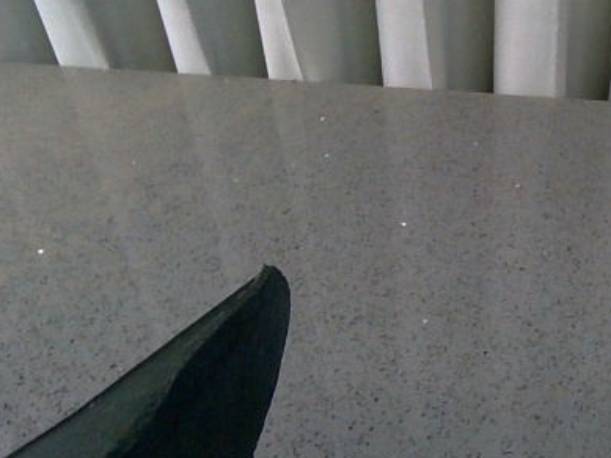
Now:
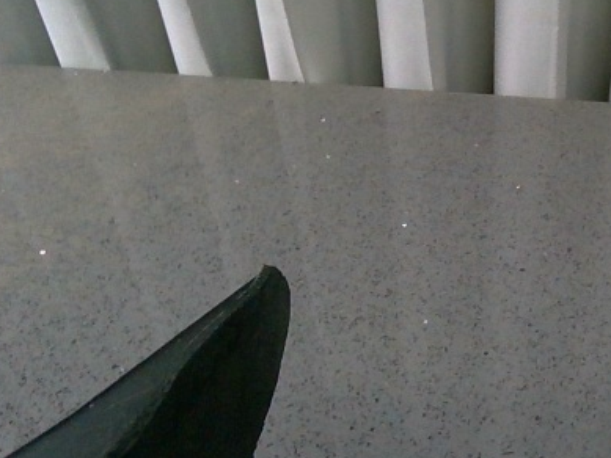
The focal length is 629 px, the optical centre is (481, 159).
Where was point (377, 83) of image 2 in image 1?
[376, 82]
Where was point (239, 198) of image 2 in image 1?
[238, 197]
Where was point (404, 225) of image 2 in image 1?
[403, 223]
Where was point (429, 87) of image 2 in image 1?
[428, 85]
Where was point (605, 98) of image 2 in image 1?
[605, 96]
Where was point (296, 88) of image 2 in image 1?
[295, 87]
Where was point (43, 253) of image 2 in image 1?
[41, 252]
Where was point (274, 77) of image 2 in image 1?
[273, 76]
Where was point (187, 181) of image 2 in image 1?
[186, 180]
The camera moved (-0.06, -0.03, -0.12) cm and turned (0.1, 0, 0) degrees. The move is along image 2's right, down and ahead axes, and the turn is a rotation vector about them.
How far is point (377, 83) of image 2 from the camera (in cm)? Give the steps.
Match in image 1: (376, 82)
Lens distortion: small
Without the rotation = (376, 82) rotated by (-0.1, 0, 0) degrees = (376, 83)
Disparity in x = 376 - 377 = -1 px, too small to triangulate
Estimated depth ≈ 75.8 cm
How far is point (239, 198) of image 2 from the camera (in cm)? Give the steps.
Match in image 1: (238, 197)
Lens distortion: small
Without the rotation = (238, 197) rotated by (-0.1, 0, 0) degrees = (238, 198)
Disparity in x = 238 - 239 = -1 px, too small to triangulate
Estimated depth ≈ 53.0 cm
